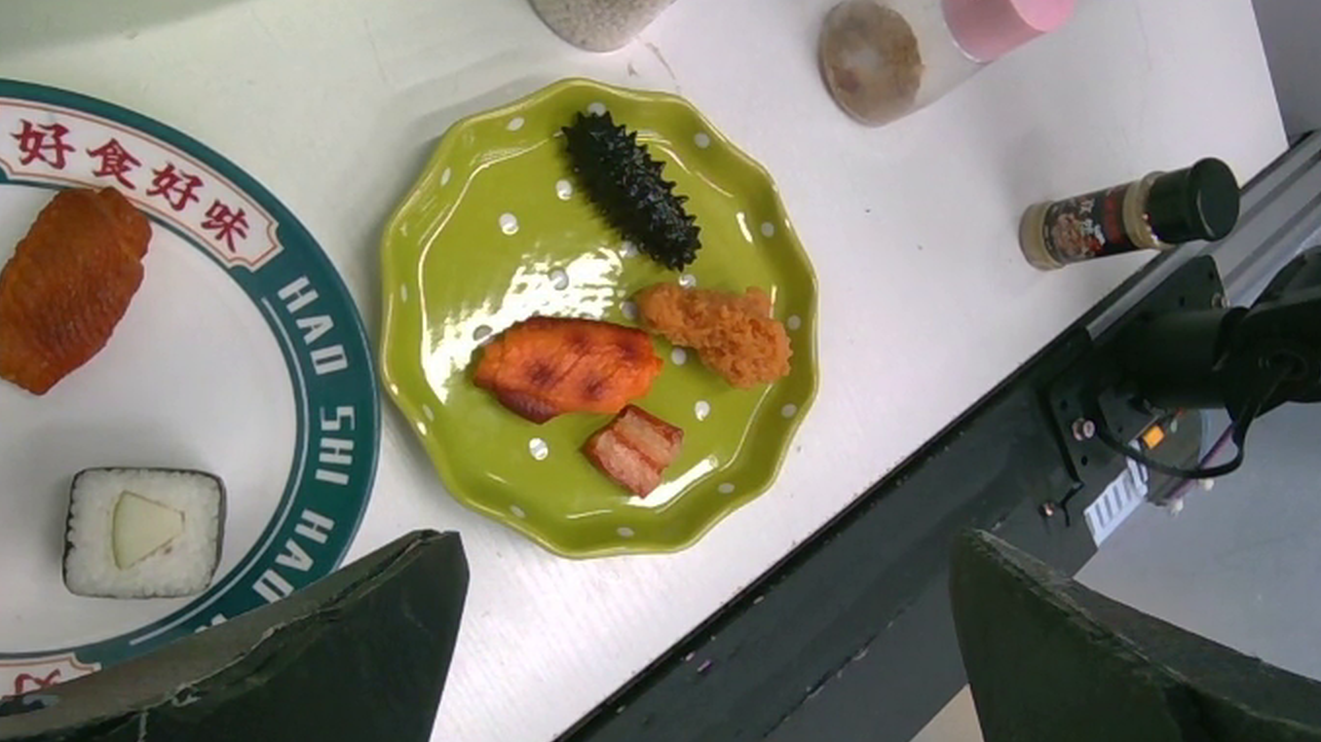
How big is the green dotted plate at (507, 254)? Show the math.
Physical size ≈ 19.1 cm
Edge pixels: (599, 84), (599, 554)
Size in the image = 554 - 84 = 470 px
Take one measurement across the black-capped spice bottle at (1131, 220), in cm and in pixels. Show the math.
Physical size ≈ 3.4 cm
Edge pixels: (1122, 185), (1138, 247)
Size in the image = √((1138 - 1122)² + (247 - 185)²) = 64 px
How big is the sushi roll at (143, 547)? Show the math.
Physical size ≈ 4.0 cm
Edge pixels: (142, 599), (146, 470)
Size in the image = √((146 - 142)² + (599 - 470)²) = 129 px
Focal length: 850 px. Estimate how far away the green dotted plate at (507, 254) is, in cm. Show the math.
Depth = focal length × physical size / size in the image = 850 × 19.1 / 470 = 34.5 cm
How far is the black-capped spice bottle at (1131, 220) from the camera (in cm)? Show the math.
Depth = focal length × physical size / size in the image = 850 × 3.4 / 64 = 45.2 cm
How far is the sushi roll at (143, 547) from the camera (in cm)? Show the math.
Depth = focal length × physical size / size in the image = 850 × 4.0 / 129 = 26.4 cm
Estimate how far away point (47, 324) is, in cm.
25.8
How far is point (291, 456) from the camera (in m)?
0.30
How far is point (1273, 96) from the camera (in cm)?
63.3
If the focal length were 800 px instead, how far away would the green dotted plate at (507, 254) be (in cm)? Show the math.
Depth = focal length × physical size / size in the image = 800 × 19.1 / 470 = 32.5 cm
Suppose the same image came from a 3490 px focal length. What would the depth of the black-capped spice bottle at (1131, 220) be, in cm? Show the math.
Depth = focal length × physical size / size in the image = 3490 × 3.4 / 64 = 185.4 cm
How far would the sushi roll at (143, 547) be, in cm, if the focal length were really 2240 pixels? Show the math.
Depth = focal length × physical size / size in the image = 2240 × 4.0 / 129 = 69.5 cm
